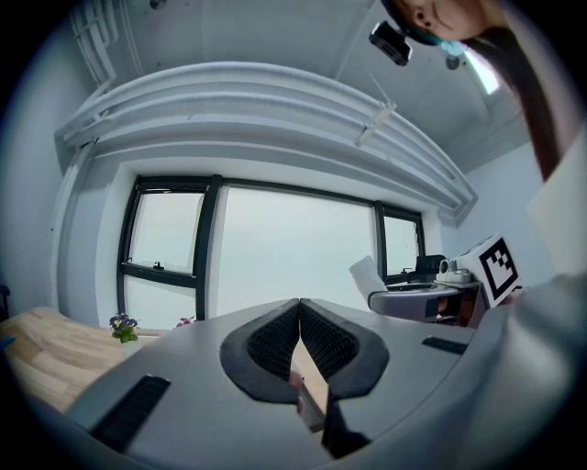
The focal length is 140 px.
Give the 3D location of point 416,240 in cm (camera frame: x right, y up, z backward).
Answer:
(170.2, -9.4, -157.5)

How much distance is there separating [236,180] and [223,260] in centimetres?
69.6

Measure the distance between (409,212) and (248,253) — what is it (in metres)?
2.006

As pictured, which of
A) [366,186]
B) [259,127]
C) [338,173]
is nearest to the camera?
[259,127]

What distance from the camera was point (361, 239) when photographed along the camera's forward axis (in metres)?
1.357

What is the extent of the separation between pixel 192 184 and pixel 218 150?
42.4 cm

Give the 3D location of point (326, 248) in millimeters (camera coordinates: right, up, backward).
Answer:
(291, -129, -1250)

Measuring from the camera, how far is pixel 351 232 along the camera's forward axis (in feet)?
4.393

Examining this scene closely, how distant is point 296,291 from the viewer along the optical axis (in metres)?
1.126

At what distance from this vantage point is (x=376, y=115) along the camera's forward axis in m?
0.633

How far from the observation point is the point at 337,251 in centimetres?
126.9

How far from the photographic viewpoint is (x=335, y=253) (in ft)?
4.134

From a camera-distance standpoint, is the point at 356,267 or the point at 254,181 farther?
the point at 254,181

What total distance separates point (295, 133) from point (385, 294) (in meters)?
1.133

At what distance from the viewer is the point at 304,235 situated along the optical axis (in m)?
1.221

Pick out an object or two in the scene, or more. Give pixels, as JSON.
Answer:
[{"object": "window", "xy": [293, 248]}]

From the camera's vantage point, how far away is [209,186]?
3.364 ft

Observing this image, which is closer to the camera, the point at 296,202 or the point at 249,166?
the point at 249,166
